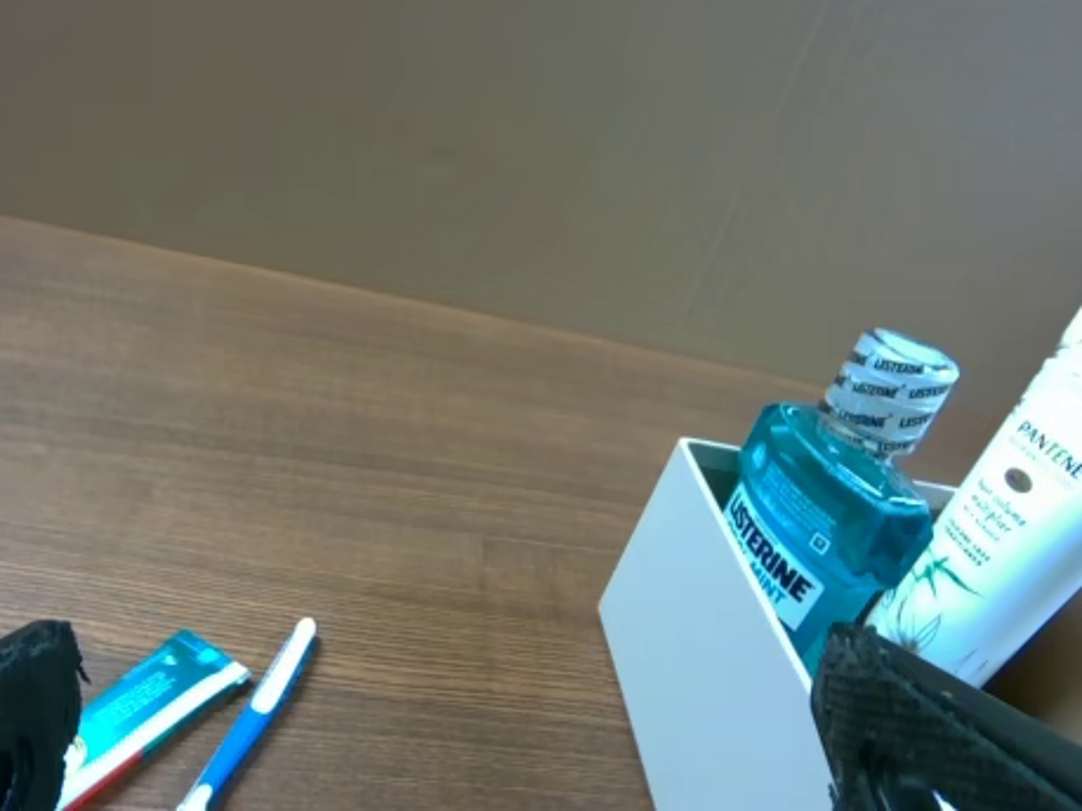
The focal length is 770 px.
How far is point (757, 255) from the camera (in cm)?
60.7
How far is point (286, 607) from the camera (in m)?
0.318
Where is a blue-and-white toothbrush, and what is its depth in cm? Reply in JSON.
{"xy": [286, 670], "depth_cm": 28.0}
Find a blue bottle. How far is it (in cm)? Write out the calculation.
Pixel: (830, 515)
Opposite edges: (765, 408), (920, 552)
Apparent span = √((920 - 765)² + (552 - 408)²) = 212 px
Physical span ≈ 7.0 cm
Depth = focal length × physical span / apparent span = 770 × 7.0 / 212 = 25.4 cm
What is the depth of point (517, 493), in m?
0.427
